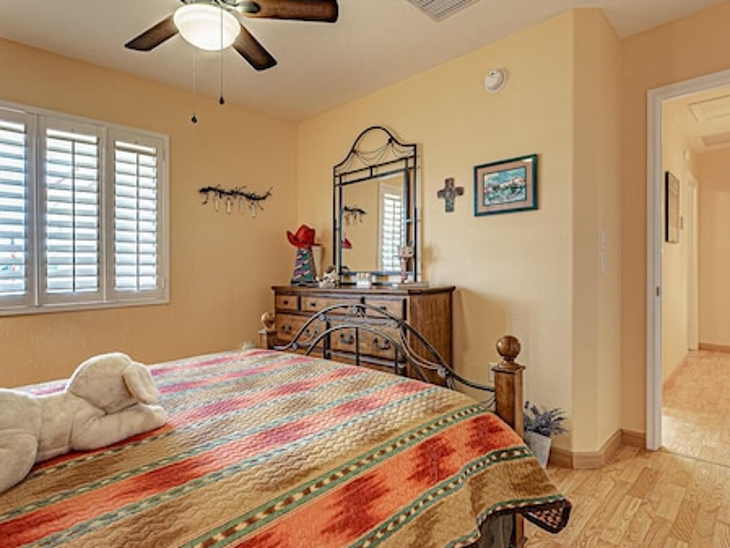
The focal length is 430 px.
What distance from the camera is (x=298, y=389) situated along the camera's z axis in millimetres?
1505

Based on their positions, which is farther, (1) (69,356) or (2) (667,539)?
(1) (69,356)

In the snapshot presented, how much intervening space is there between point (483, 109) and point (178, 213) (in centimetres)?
241

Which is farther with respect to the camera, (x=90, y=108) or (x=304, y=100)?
(x=304, y=100)

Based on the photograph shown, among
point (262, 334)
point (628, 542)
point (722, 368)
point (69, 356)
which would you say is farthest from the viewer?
point (722, 368)

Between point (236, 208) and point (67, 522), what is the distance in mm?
3244

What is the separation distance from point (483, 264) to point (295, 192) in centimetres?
216

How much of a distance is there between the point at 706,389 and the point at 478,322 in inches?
102

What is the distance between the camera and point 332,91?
351 centimetres

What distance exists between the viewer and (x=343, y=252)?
382 cm

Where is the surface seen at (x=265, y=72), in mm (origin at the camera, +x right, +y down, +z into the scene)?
(-717, -1466, 3100)

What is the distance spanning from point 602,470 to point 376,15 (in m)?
2.87

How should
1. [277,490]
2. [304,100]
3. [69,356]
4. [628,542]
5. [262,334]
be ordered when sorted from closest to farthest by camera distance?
1. [277,490]
2. [628,542]
3. [262,334]
4. [69,356]
5. [304,100]

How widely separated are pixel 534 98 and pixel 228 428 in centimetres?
248

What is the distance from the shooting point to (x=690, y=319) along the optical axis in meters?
5.37

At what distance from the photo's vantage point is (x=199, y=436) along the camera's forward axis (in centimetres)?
110

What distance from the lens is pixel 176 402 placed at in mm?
1384

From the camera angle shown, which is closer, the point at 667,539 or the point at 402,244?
the point at 667,539

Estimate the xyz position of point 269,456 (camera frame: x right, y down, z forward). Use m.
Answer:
(-0.22, 0.41, 0.99)

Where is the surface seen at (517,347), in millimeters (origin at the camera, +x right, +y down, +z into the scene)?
(526, 250, 1471)

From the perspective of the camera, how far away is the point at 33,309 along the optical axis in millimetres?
2749

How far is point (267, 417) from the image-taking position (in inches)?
48.7

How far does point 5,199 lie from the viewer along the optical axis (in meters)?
2.64
